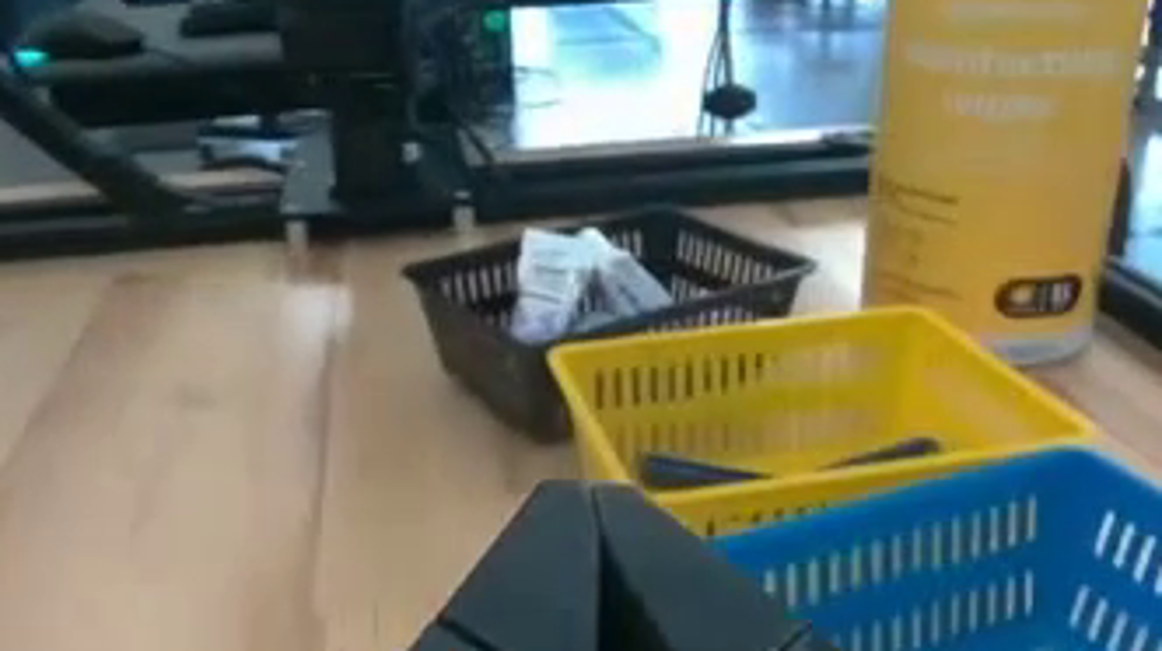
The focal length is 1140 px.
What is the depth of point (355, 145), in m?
0.731
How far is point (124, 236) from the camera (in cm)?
73.0
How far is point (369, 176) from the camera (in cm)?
73.9
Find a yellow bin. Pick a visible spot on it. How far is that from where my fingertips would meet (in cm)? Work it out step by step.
Where the fingertips would meet: pixel (605, 528), depth ≈ 10.9 cm
Yellow bin: pixel (771, 397), depth ≈ 44.2 cm
Ahead = object depth - fingertip depth = 44.2 - 10.9 = 33.3 cm
Right of the fingertips ≈ 9.7 cm
Down from the fingertips ≈ 0.6 cm
Total distance = √(ahead² + right² + down²) = √(33.3² + 9.7² + 0.6²) = 34.7 cm
